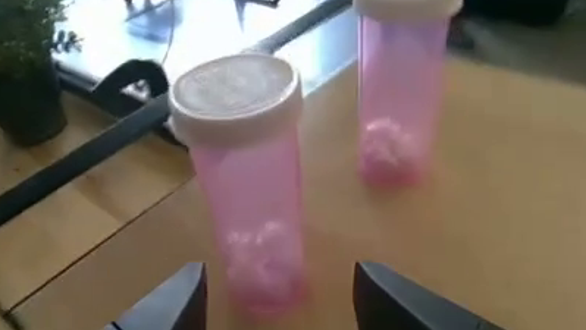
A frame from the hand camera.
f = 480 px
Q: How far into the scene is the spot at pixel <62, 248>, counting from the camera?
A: 35.4 centimetres
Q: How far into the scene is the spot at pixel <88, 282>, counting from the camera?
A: 13.6 centimetres
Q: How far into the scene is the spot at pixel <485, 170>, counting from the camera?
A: 16.2 centimetres
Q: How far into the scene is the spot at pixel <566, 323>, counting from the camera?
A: 11.7 centimetres
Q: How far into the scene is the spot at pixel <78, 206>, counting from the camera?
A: 39.3 centimetres
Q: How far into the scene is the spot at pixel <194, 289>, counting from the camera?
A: 8.4 centimetres
